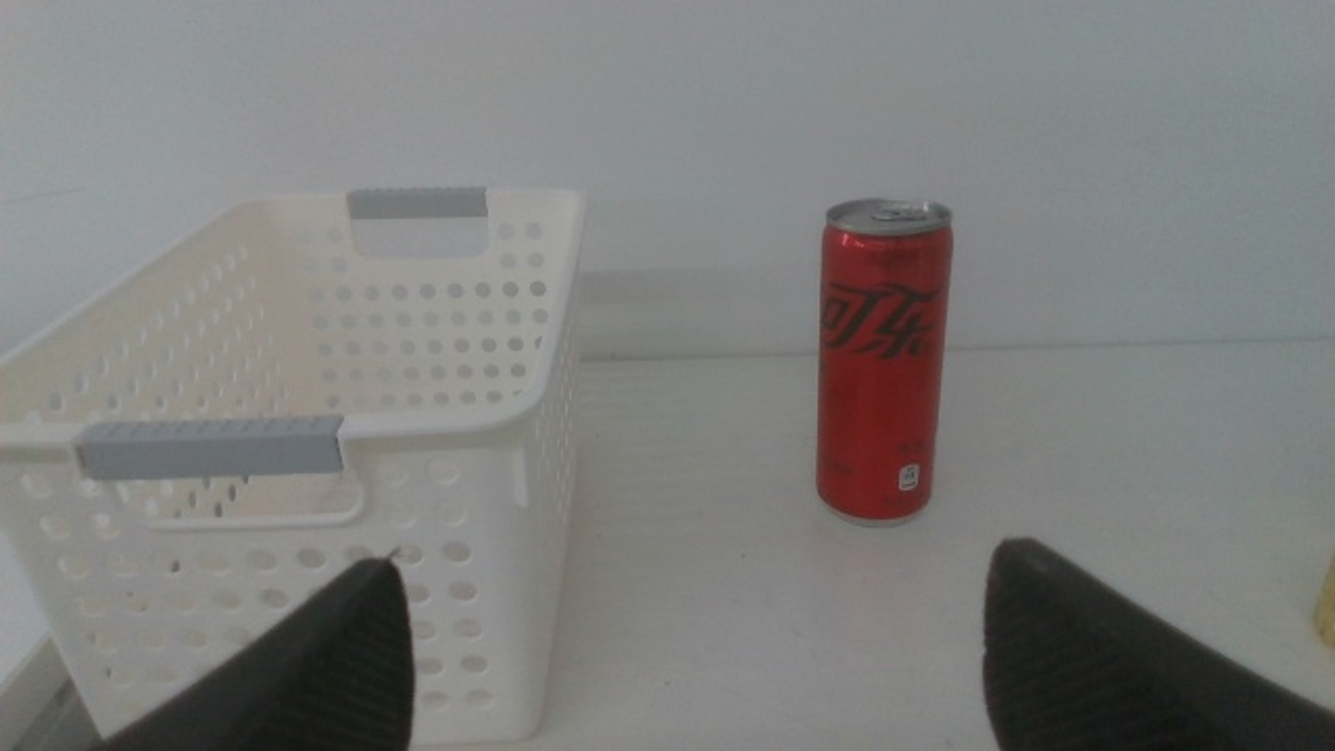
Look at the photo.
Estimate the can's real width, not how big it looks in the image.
I'd say 5.2 centimeters.

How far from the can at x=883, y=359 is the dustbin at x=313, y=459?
They're about 23.7 centimeters apart.

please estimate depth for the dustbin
The dustbin sits about 26.5 centimeters away.

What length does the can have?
Best guess, 14.8 centimeters.

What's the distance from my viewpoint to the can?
Approximately 40.2 centimeters.

